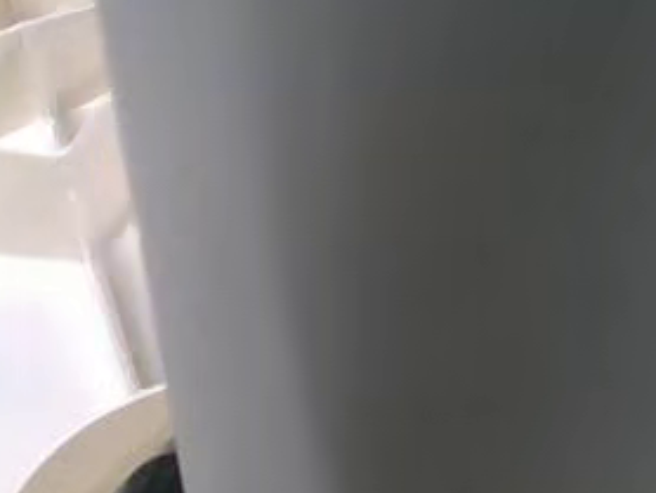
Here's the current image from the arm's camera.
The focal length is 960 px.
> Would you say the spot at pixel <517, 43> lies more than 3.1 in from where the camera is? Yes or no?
no
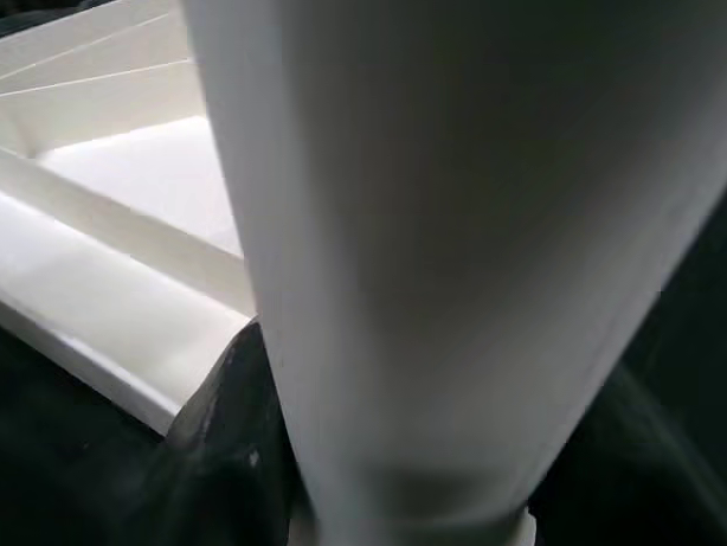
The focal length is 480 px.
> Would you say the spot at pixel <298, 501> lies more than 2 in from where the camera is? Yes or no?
yes
